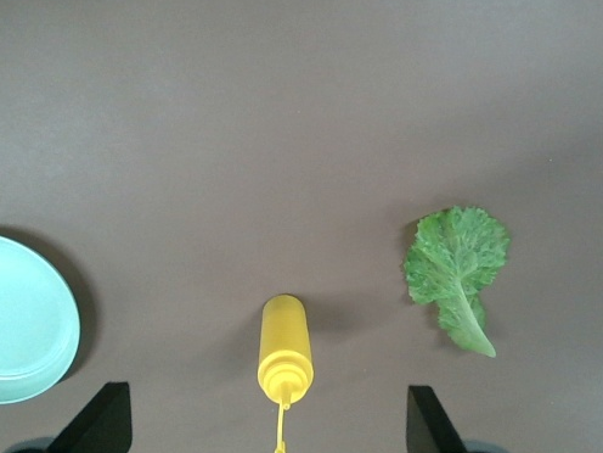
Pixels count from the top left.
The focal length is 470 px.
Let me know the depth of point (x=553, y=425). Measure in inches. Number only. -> 23.0
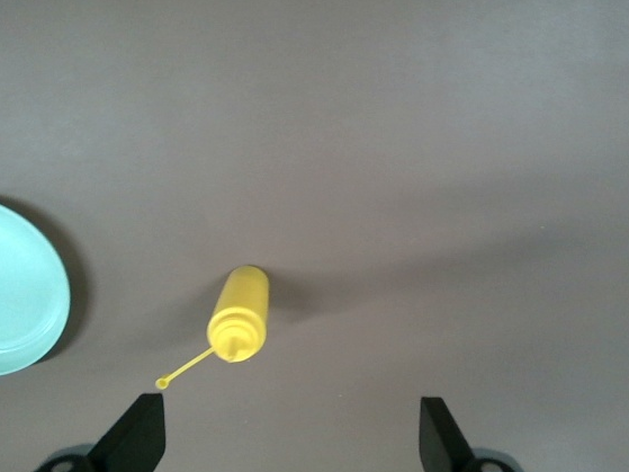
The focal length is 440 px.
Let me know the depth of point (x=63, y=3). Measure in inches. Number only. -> 16.9
